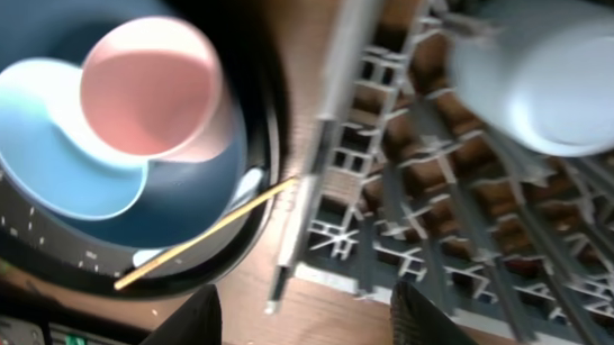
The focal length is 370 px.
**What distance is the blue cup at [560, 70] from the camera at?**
13.9 cm

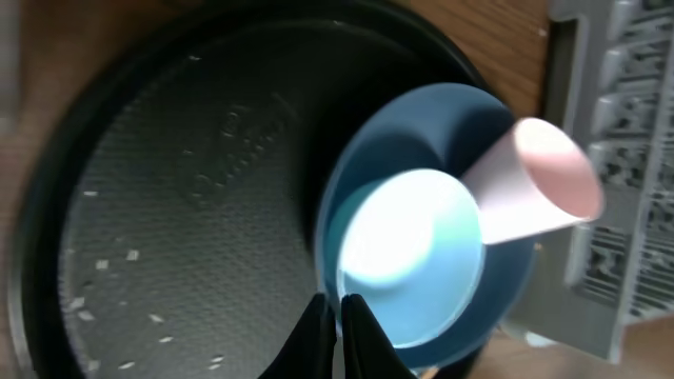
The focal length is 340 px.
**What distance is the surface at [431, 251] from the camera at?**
27.0 cm

